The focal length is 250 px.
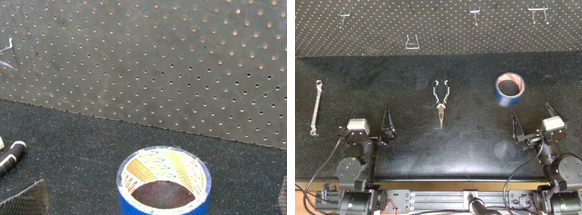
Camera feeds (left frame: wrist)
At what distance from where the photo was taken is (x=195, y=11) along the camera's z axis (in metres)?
0.31

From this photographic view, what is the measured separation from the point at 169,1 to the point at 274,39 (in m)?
0.14

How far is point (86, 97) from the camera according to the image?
0.42m

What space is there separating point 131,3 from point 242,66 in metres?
0.17

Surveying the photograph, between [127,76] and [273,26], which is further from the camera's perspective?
[127,76]

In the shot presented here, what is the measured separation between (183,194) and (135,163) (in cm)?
7.5

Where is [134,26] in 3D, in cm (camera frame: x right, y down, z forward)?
(-1.2, -11.1, 34.4)

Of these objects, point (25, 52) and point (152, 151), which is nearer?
point (152, 151)

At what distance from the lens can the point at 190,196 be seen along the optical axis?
282 millimetres

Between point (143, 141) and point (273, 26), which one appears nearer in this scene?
point (273, 26)

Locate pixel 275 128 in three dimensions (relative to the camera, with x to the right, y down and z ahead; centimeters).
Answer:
(18.2, 2.9, 33.4)

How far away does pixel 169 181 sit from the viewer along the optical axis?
0.988ft

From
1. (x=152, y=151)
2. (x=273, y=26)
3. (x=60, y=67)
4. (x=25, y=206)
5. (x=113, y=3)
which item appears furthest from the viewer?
(x=60, y=67)

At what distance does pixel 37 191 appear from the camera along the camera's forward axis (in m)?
0.09

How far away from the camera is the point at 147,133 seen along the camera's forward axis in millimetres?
388

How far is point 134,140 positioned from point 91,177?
0.09 metres

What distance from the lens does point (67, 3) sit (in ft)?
1.20

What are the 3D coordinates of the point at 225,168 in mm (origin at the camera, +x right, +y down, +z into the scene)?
(106, 79, 318)

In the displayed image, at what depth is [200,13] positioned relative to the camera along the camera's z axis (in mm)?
308

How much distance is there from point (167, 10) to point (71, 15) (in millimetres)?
142

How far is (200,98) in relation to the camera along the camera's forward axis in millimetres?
354

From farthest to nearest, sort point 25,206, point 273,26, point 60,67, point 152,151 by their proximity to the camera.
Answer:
point 60,67 → point 273,26 → point 152,151 → point 25,206

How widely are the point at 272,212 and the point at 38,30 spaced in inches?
15.91
